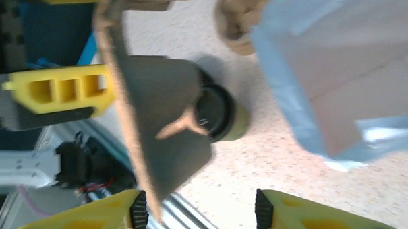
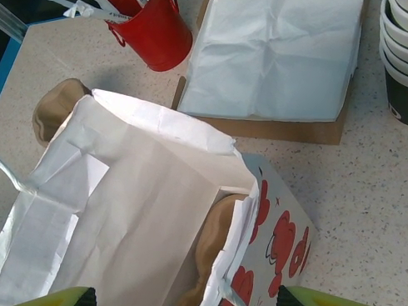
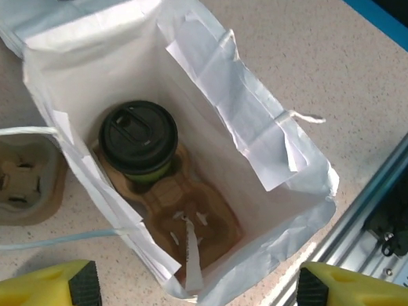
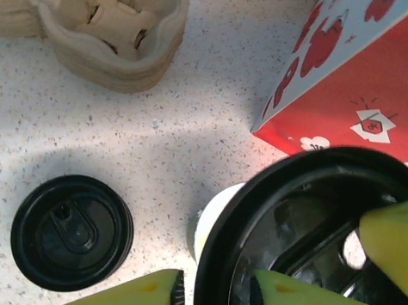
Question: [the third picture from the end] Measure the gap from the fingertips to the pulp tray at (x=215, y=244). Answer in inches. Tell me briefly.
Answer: 11.0 inches, roughly.

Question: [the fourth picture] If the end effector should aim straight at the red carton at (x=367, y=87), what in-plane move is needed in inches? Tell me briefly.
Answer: Shift it 3.8 inches right and 0.7 inches up.

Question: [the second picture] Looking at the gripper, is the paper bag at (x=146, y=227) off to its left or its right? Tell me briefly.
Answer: Left!

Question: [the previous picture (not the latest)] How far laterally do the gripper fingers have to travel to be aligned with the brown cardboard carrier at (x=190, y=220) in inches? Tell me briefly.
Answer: Should be 0.3 inches left.

